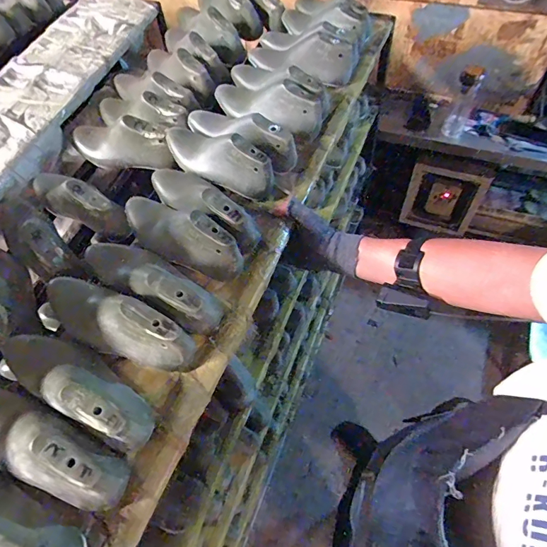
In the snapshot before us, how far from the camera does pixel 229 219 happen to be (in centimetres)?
55.6

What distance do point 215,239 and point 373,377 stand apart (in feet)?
3.870

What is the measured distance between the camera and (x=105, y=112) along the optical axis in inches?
35.41

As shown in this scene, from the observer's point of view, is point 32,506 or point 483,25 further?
point 483,25

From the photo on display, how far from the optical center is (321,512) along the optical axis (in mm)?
1280

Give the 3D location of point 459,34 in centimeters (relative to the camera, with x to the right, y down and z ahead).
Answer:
(52.8, -67.6, 112.7)

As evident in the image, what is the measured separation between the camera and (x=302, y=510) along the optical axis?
4.188 ft

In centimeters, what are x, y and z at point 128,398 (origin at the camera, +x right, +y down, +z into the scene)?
(-16.7, 14.4, 45.8)

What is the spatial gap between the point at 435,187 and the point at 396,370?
70.6 centimetres

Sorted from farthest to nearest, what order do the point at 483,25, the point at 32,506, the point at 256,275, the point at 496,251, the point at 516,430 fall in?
the point at 483,25, the point at 256,275, the point at 496,251, the point at 32,506, the point at 516,430

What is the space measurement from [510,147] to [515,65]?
221 millimetres

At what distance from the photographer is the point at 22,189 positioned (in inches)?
29.94

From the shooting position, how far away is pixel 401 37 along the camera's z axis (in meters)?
1.198

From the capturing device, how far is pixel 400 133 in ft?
4.000

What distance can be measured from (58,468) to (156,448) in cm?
10.2

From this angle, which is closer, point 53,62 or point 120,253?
point 120,253

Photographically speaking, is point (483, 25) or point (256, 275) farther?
point (483, 25)

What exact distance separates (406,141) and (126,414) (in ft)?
3.721

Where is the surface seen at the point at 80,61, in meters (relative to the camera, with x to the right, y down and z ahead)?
(-0.453, -0.497, 0.931)

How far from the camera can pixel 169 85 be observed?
0.837m

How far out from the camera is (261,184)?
2.130ft

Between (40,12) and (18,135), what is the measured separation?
1.836ft

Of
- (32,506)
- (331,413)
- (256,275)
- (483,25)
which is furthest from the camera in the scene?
(331,413)
